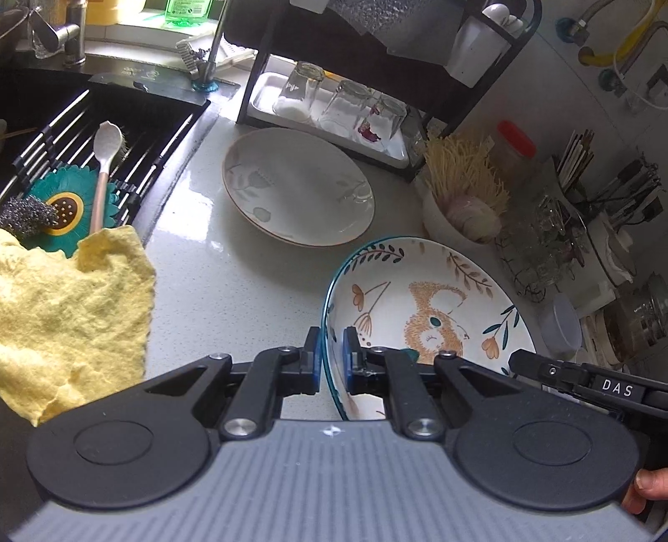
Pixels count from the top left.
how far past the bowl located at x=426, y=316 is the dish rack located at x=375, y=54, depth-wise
about 143 mm
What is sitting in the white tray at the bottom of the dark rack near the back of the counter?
Clear drinking glasses
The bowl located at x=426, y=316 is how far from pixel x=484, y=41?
about 355 mm
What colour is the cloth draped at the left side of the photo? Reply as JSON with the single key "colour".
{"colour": "yellow"}
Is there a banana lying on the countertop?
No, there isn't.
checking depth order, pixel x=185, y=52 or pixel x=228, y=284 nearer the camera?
pixel x=228, y=284
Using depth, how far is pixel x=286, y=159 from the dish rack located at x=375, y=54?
about 195 mm
